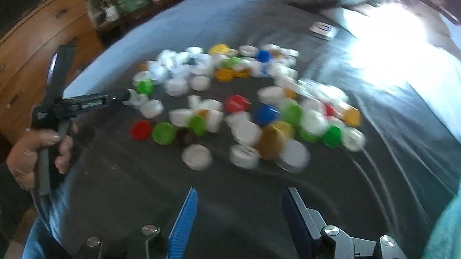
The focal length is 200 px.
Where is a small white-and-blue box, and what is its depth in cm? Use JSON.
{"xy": [323, 29], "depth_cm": 45.2}
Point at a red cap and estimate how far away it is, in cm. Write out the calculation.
Pixel: (237, 103)
Endpoints: (224, 105), (249, 102)
Span in the image = sqrt((249 - 224)**2 + (105 - 102)**2) = 25 px
Physical span ~ 3.6 cm
Depth = focal length * physical span / span in the image = 200 * 3.6 / 25 = 28.8 cm
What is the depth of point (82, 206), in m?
0.201
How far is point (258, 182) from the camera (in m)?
0.219
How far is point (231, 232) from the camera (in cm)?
18.6
